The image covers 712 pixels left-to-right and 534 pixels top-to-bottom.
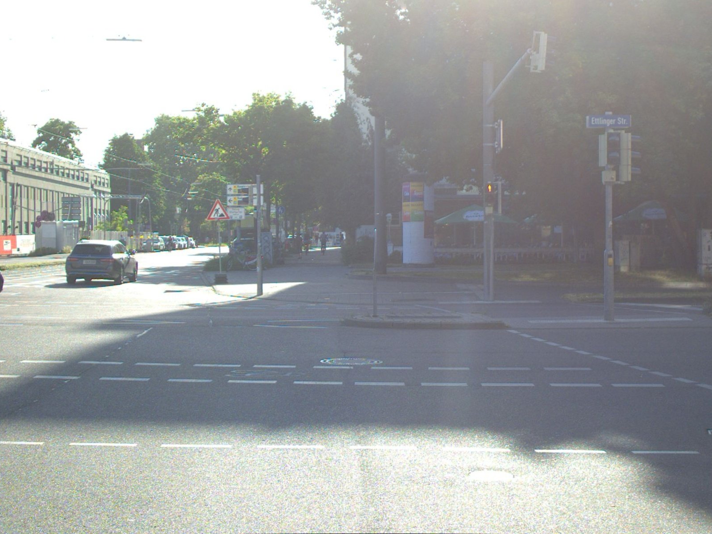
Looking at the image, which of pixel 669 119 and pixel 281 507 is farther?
pixel 669 119

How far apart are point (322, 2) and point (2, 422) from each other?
4079 cm

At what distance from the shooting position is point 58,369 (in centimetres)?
1745

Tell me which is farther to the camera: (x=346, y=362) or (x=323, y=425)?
(x=346, y=362)

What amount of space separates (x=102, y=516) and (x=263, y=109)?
71.5m

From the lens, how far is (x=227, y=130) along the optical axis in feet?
249

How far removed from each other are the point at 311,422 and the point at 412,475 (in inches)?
114

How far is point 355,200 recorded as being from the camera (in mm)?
72213

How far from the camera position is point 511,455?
11.3 metres

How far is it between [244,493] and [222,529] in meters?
1.22

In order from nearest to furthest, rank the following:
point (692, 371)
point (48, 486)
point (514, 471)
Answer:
point (48, 486) < point (514, 471) < point (692, 371)

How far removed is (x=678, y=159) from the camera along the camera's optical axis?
42.8m

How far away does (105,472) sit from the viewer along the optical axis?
1017 centimetres

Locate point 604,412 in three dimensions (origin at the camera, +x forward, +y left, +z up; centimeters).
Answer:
(1419, -231, -135)

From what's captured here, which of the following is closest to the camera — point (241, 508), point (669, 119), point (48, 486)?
point (241, 508)

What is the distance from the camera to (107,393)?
1518 centimetres

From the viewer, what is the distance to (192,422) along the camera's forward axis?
42.6 ft

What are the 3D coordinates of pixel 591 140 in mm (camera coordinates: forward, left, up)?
(47908, -7391, 3935)

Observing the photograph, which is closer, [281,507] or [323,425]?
[281,507]

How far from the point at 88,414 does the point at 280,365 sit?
5.26 meters

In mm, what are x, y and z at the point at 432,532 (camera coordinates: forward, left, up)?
(8257, -413, -1426)

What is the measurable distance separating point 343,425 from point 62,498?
4.11 metres

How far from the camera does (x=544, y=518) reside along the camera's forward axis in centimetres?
885
